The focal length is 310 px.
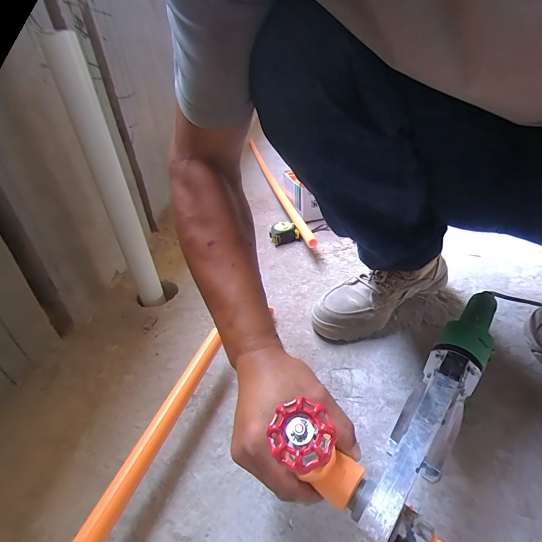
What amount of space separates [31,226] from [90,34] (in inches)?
19.54

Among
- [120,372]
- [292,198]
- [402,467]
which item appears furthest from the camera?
[292,198]

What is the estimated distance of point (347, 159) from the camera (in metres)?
0.271

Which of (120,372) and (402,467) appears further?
(120,372)

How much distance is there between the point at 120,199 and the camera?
22.86 inches

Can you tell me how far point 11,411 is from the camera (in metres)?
0.450

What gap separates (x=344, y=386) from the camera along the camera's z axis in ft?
1.481

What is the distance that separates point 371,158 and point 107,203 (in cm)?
49.1

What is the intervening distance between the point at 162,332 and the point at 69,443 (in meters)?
0.214

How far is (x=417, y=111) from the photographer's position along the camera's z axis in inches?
9.79

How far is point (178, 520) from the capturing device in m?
0.327

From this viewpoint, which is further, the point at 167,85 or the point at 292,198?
the point at 167,85

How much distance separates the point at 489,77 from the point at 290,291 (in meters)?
0.508

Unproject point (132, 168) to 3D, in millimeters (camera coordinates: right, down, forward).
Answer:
(-375, -277, 838)

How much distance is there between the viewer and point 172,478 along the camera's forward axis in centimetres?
36.5

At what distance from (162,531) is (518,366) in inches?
19.96

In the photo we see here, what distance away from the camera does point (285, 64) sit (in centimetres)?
23.5

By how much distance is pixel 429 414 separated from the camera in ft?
0.861

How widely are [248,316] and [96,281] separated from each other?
0.515m

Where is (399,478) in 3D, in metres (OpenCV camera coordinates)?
(0.096, 0.155, 0.230)

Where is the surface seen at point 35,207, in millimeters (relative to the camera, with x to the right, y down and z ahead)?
(-377, -101, 496)

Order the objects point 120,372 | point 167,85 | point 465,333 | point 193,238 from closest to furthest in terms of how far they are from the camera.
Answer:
point 193,238 < point 465,333 < point 120,372 < point 167,85

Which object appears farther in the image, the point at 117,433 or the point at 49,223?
the point at 49,223
